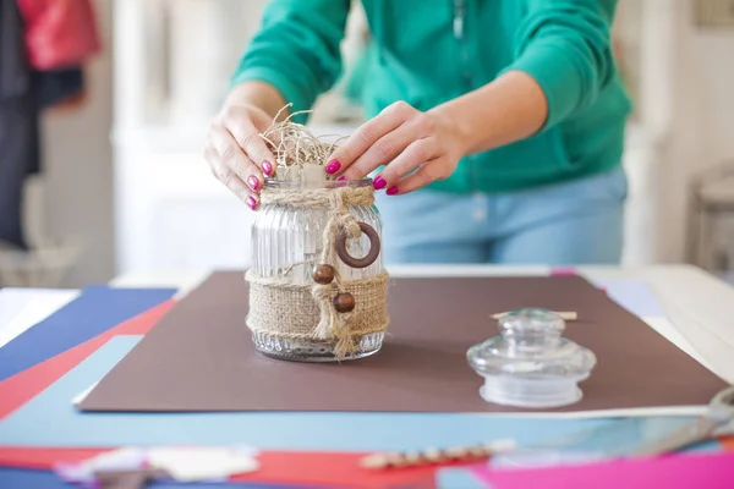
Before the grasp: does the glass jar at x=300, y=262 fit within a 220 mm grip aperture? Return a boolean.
True
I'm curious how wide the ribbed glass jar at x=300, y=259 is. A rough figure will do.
106 mm
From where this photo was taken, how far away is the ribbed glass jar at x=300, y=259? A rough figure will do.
1177 mm
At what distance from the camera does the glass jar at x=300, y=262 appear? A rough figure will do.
1171 mm
